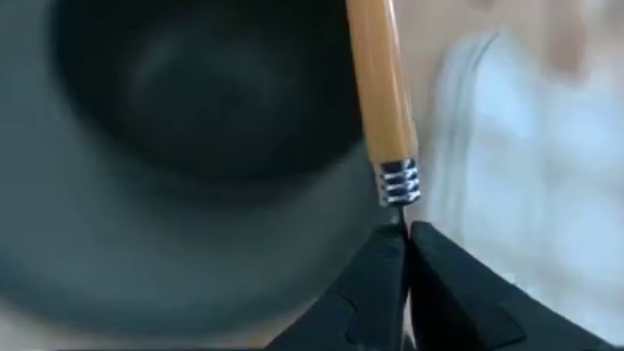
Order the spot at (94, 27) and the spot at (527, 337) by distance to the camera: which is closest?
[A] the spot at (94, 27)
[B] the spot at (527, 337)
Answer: B
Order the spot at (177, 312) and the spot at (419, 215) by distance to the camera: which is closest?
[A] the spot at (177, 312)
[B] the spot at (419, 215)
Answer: A
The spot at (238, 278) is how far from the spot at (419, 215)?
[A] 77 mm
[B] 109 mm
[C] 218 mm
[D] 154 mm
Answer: B
